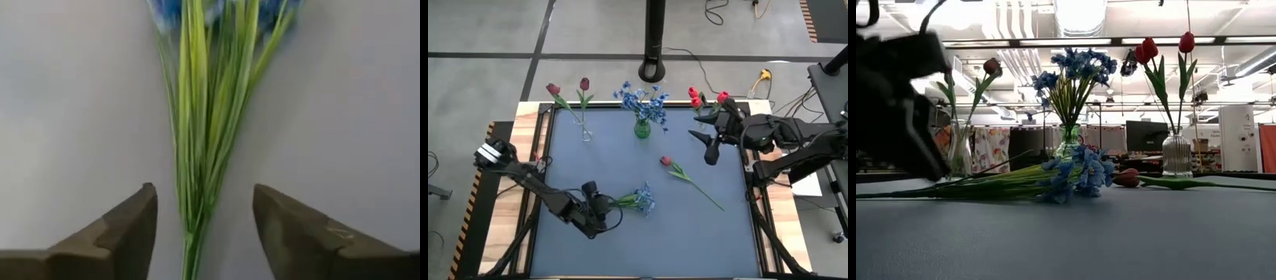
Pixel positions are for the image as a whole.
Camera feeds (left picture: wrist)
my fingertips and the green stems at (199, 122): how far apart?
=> 0.045 meters, roughly.
